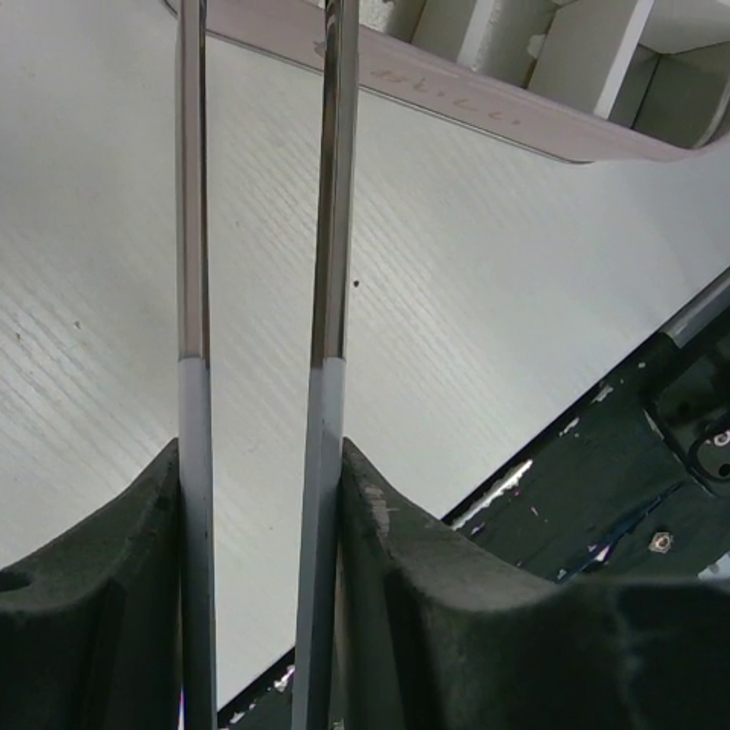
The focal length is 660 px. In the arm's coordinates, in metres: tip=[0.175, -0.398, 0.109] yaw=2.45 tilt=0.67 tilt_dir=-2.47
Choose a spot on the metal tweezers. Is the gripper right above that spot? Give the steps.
Metal tweezers: at (324, 432)
Spot straight below the gripper: (221, 358)
Offset right in the picture ≈ 0.006 m
Offset up in the picture ≈ 0.015 m, after correcting for the viewing angle (in raw pixels, the point is below the landing spot)
Picture right, in the arm's axes = (cos(yaw), sin(yaw)) = (cos(2.45), sin(2.45)) = (-0.770, 0.638)
Picture up, in the arm's axes = (-sin(yaw), cos(yaw)) = (-0.638, -0.770)
Move = offset right × picture right + offset up × picture up = 0.006 × (-0.770, 0.638) + 0.015 × (-0.638, -0.770) = (-0.014, -0.008) m
New position = tip + move = (0.175, -0.398) + (-0.014, -0.008) = (0.161, -0.406) m
Distance to move = √((-0.014)² + (-0.008)²) = 0.016 m
Lined up (within 0.02 m)? 0.016 < 0.02, so yes
